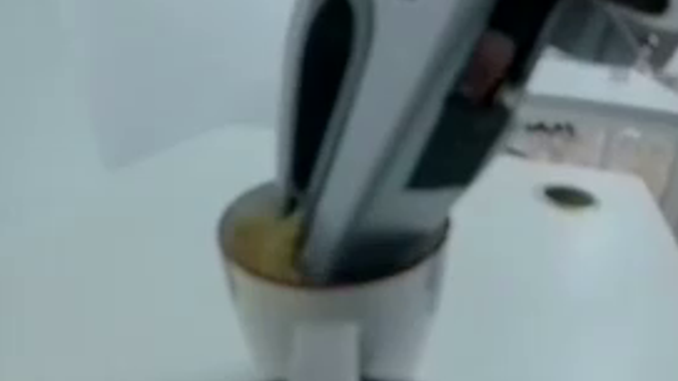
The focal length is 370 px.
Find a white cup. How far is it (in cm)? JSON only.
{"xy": [390, 310], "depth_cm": 9.3}
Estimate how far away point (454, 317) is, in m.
0.191
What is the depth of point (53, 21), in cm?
36.0
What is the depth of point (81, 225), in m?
0.328
